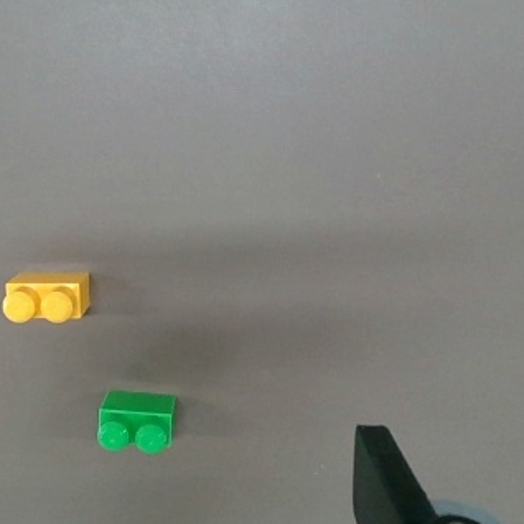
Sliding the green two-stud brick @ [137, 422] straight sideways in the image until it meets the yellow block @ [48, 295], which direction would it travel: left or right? left
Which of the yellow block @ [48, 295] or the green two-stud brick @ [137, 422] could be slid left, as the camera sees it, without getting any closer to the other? the yellow block
